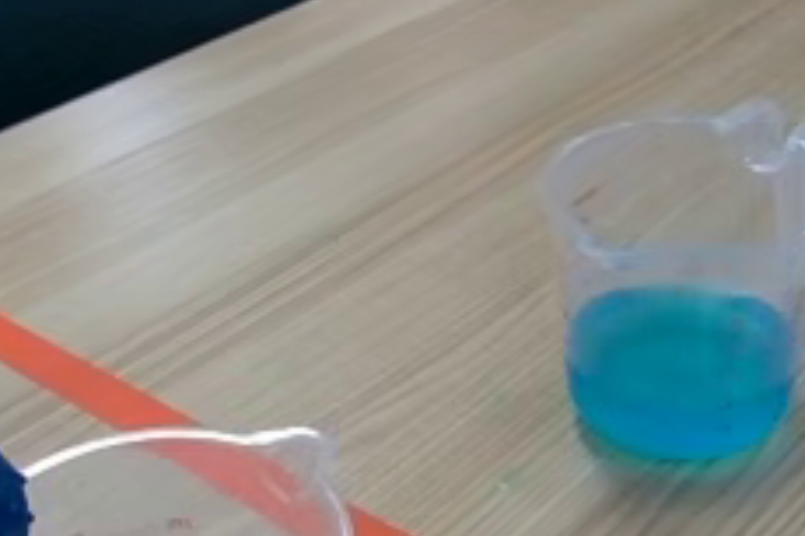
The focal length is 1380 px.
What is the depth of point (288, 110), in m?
0.684
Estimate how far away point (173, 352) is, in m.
0.514
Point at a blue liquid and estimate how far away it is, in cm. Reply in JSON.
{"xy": [680, 369], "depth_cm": 42.4}
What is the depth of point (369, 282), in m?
0.547
